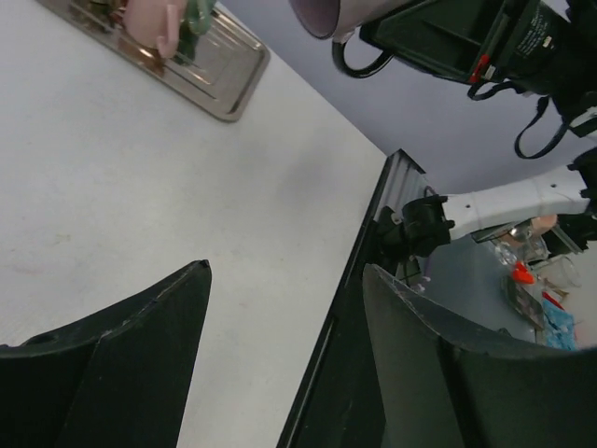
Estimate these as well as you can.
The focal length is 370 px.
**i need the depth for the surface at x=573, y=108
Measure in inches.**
Approximately 13.1 inches.

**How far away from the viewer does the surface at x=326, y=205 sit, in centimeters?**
It's 67.5 centimeters away.

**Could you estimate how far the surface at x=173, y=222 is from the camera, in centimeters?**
Around 49.3 centimeters.

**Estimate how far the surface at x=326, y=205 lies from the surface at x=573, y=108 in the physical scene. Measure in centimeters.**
approx 40.3 centimeters

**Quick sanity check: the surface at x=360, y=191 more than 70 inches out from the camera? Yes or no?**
no

